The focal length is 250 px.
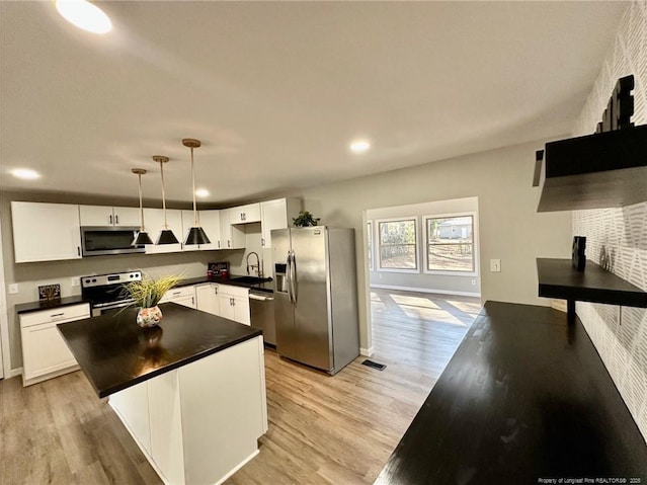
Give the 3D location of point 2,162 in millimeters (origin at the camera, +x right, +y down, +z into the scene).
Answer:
(-2625, -653, 2076)

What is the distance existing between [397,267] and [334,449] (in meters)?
6.27

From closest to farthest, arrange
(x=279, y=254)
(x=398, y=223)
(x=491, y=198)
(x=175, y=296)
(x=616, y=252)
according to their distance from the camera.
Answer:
(x=616, y=252) → (x=491, y=198) → (x=279, y=254) → (x=175, y=296) → (x=398, y=223)

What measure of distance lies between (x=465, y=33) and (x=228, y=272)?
505 cm

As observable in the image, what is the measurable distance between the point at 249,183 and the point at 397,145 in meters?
2.01

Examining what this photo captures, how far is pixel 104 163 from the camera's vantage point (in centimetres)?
225

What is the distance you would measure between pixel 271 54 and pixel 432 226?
6.91 metres

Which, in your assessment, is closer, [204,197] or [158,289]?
[158,289]

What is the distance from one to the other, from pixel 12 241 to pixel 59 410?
2.24 m

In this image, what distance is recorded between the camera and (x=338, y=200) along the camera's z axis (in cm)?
352

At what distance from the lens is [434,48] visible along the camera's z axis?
1027 millimetres

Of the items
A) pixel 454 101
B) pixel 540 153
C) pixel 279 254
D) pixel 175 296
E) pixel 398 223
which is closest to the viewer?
pixel 540 153

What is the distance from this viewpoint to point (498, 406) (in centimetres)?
97

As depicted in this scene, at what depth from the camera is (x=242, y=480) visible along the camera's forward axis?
5.68 feet

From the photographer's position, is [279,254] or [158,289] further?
[279,254]

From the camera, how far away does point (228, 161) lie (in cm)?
237

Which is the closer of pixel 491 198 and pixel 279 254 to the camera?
pixel 491 198

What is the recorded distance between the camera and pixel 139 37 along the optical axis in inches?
35.6

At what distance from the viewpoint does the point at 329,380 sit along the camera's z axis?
2.88 m

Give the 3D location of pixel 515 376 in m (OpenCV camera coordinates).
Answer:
(0.87, 0.60, 1.15)

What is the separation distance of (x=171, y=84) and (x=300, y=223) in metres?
2.19

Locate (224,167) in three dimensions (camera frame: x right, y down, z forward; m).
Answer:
(-1.00, -0.75, 2.56)

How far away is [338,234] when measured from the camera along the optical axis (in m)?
3.10
